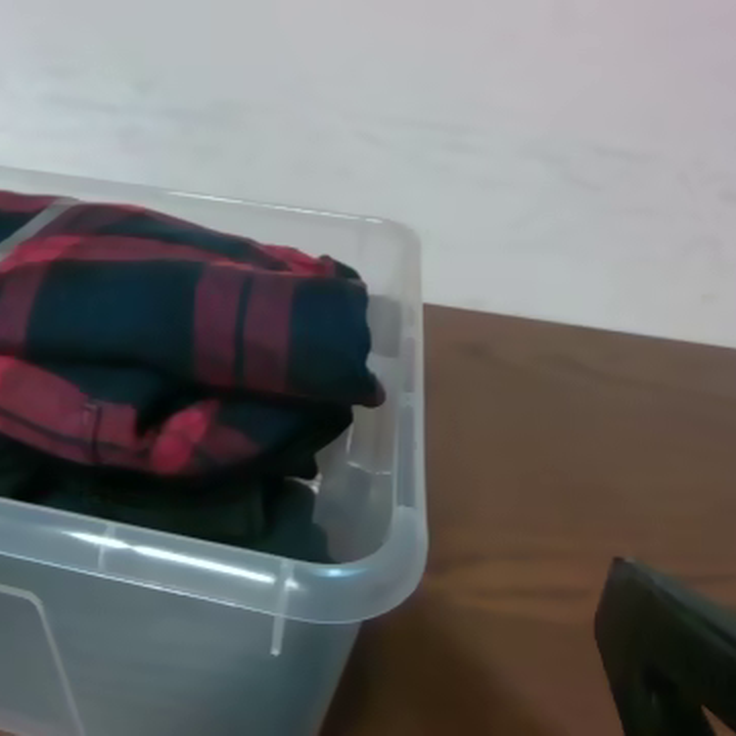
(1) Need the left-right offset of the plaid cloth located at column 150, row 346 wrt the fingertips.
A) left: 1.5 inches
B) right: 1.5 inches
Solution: A) left: 1.5 inches
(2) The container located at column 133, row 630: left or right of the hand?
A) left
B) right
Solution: A) left
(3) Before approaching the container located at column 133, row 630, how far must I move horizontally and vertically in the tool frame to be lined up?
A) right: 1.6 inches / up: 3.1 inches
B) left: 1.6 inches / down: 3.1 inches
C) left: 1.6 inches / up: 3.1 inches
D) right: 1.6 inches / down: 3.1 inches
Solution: B) left: 1.6 inches / down: 3.1 inches
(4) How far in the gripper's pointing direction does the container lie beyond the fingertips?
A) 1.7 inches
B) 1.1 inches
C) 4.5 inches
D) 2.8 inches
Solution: D) 2.8 inches
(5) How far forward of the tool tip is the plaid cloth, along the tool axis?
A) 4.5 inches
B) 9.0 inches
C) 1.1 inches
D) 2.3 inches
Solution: A) 4.5 inches
